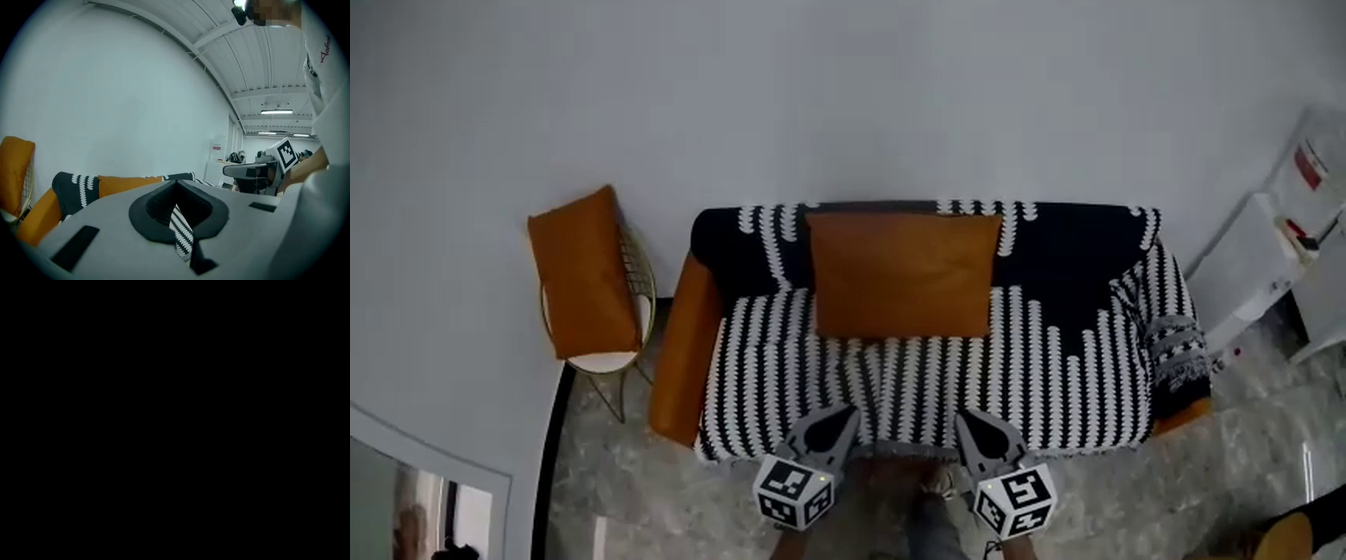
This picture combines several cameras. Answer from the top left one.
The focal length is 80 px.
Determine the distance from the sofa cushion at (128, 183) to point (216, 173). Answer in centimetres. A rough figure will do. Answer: 134 centimetres.
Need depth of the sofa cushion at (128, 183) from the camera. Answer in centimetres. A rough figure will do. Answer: 61 centimetres.
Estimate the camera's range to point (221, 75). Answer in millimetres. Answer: 1614 millimetres.
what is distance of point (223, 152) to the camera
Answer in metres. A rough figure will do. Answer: 1.38 metres.
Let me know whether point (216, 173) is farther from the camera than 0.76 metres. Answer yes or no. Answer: Yes.
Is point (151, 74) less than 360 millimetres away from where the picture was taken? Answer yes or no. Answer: No.
